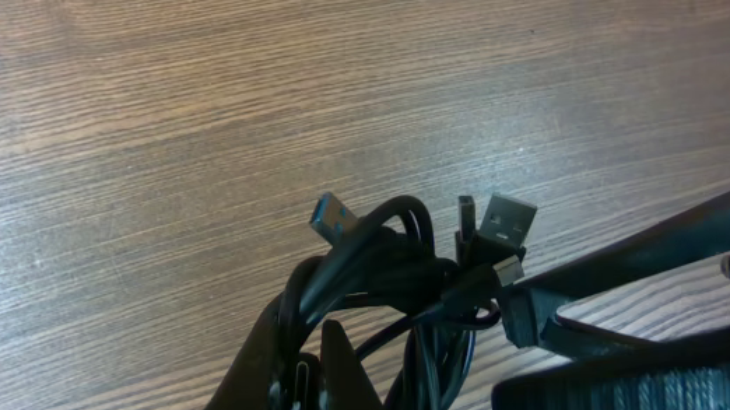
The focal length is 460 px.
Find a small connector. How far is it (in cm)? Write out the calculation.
Position in the image: (333, 221)
Opposite edges: (317, 231), (343, 205)
Size in pixels = √((343 - 317)² + (231 - 205)²) = 37 px
Physical size ≈ 1.0 cm
Depth = focal length × physical size / size in pixels = 460 × 1.0 / 37 = 12.4 cm
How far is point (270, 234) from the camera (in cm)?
25.5
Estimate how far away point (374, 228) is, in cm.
11.6
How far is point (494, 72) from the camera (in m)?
0.30
